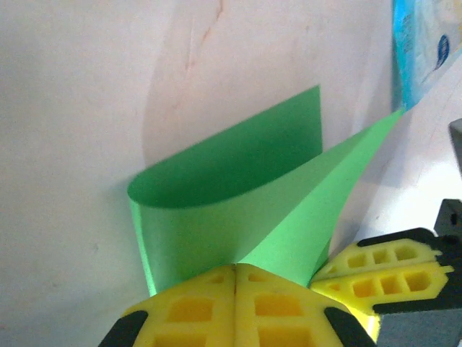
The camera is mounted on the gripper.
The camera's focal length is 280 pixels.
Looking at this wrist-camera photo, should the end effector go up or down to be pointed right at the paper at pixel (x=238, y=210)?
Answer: Up.
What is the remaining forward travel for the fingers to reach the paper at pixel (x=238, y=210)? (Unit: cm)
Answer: Around 1.5 centimetres.
